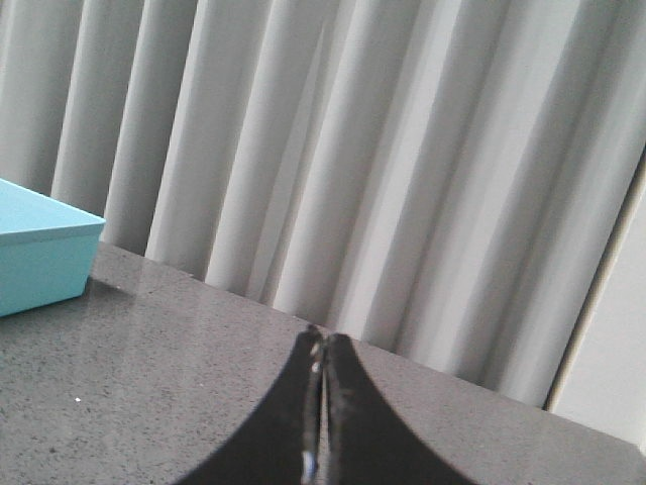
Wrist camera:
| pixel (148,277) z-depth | 29.8 inches |
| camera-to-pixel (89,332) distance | 21.9 inches |
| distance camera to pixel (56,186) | 34.7 inches |
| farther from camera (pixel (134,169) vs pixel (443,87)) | pixel (134,169) |
